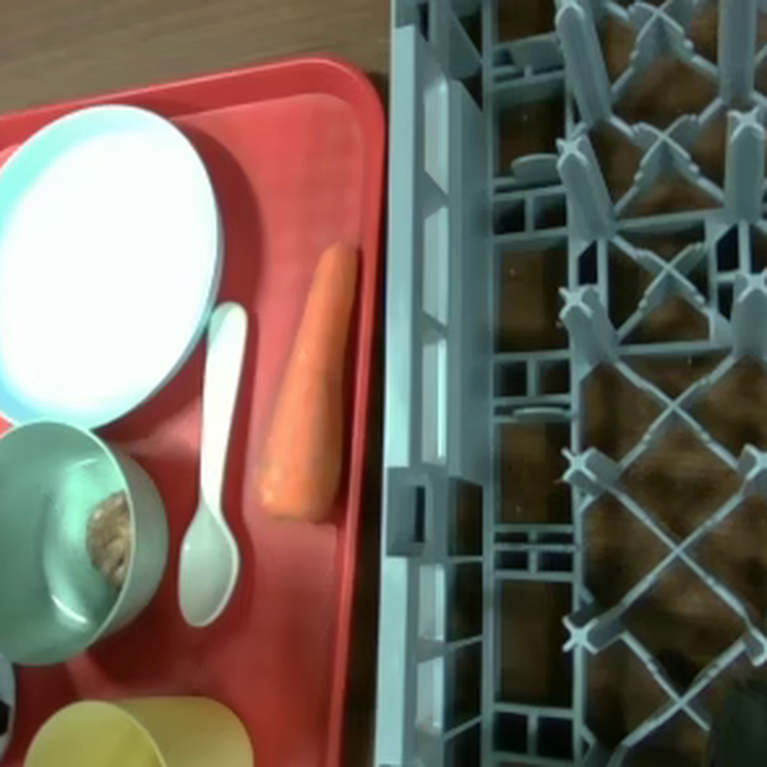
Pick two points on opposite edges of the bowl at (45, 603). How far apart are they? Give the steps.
Real span ~ 11.6 cm
Opposite edges: (61, 423), (61, 661)
Apparent span = 661 - 423 = 238 px
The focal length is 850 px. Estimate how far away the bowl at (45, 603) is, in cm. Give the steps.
Distance = focal length * real span / apparent span = 850 * 11.6 / 238 = 41.4 cm
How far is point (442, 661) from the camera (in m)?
0.304
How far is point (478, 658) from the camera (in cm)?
34.6
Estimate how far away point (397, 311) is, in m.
0.290
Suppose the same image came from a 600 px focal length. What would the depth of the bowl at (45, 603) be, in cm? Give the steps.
Distance = focal length * real span / apparent span = 600 * 11.6 / 238 = 29.2 cm
